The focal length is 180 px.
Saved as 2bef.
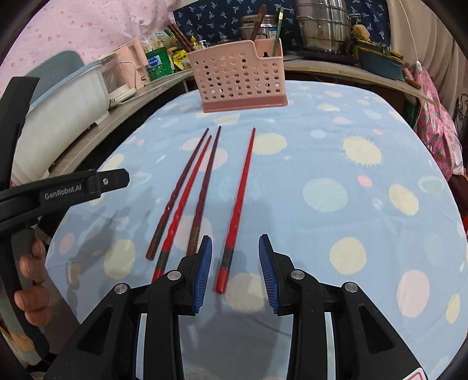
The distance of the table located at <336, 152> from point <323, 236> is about 12.8 cm.
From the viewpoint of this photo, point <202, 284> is 8.4 cm away.
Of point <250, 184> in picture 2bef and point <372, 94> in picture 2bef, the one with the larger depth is point <372, 94> in picture 2bef.
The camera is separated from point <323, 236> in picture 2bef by 14.5 cm.
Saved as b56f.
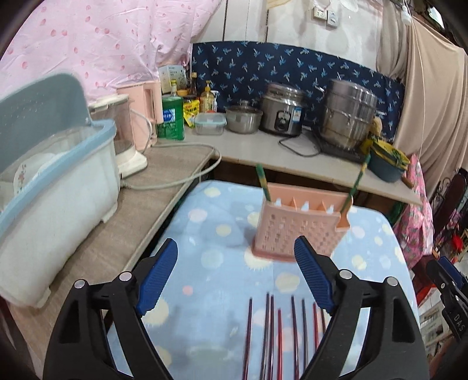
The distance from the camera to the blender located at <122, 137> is 47.7 cm.
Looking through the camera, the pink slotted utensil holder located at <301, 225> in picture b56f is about 29.0 cm away.
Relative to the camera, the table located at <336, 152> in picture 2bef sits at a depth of 21.0 cm.
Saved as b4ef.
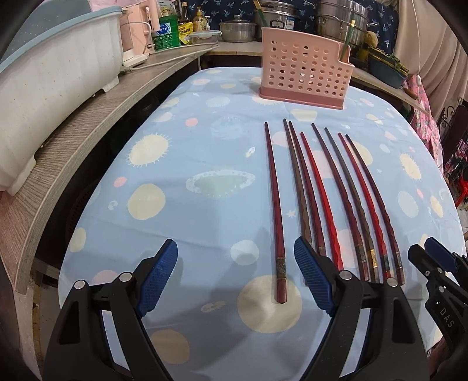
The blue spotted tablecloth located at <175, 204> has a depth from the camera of 18.1 cm.
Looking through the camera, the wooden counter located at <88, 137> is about 16.4 cm away.
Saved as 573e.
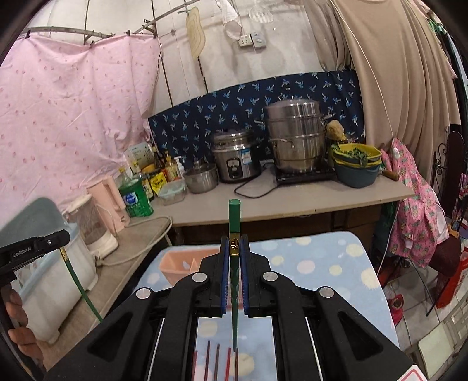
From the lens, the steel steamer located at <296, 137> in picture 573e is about 69.3 cm away.
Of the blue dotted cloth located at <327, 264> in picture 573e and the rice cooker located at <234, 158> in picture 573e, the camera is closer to the blue dotted cloth.
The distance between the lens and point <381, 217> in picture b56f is 47.7 cm.
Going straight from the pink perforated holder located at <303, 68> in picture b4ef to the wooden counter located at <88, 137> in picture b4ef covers 36.1 cm.
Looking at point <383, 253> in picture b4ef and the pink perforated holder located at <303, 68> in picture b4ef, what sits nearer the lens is point <383, 253> in picture b4ef.
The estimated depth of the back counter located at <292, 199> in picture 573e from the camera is 68.8 cm.
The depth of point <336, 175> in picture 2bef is 18.6 cm.
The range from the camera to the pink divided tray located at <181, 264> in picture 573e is 38.8 cm.
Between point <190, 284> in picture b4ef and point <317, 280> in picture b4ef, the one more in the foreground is point <317, 280> in picture b4ef.
